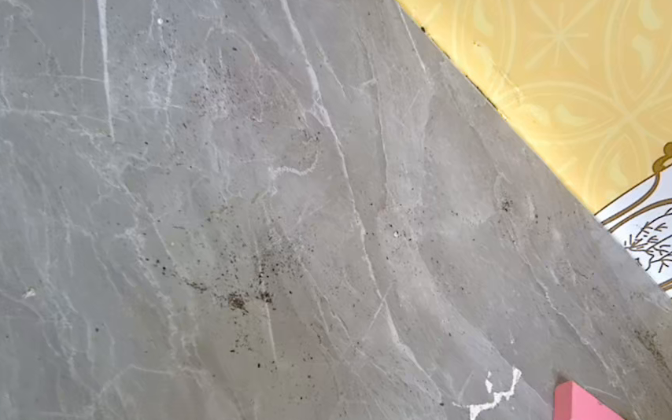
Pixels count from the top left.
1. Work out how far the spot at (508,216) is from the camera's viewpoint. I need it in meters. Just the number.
0.411
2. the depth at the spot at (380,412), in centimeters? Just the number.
25.7
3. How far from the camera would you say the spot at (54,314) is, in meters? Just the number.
0.205
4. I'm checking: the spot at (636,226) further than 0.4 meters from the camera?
yep
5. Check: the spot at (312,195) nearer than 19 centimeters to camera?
nope
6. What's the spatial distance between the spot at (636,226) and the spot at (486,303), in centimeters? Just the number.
26.1
